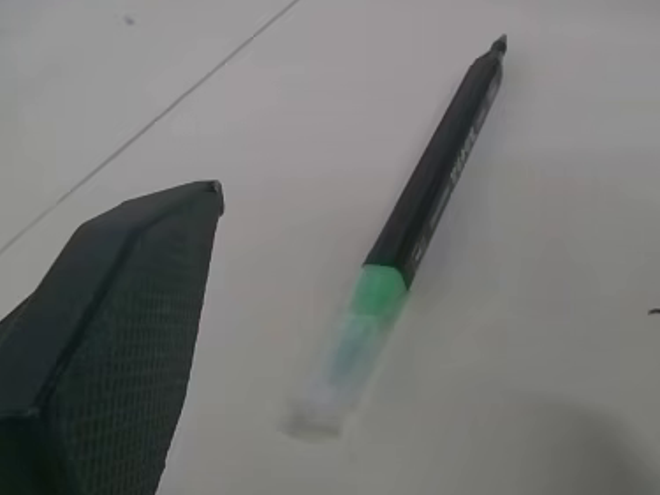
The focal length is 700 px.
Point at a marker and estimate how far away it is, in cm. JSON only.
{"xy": [330, 397], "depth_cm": 13.8}
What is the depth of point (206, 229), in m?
0.095
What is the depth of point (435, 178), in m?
0.174
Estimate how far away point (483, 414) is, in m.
0.128
